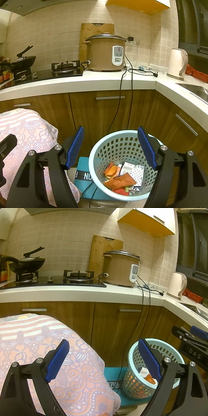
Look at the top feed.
<question>How far is the spot at 95,93 from where the picture was taken, in m? Number only.</question>
<answer>0.46</answer>
<question>For this image, is the spot at 56,60 less than 0.4 m away from the camera?</question>
<answer>no</answer>
<question>Depth to the spot at 36,78, please. Use m. Number only.</question>
<answer>0.47</answer>
<question>In this picture, how far from the camera is the basket near 96,150, in m? Number only.</question>
<answer>0.29</answer>
<question>Quick one: depth of the spot at 136,99, in m? Number only.</question>
<answer>0.51</answer>
<question>In three-dimensional space, how far apart are the basket near 96,150 and the spot at 43,77, in m? Number only.</question>
<answer>0.49</answer>
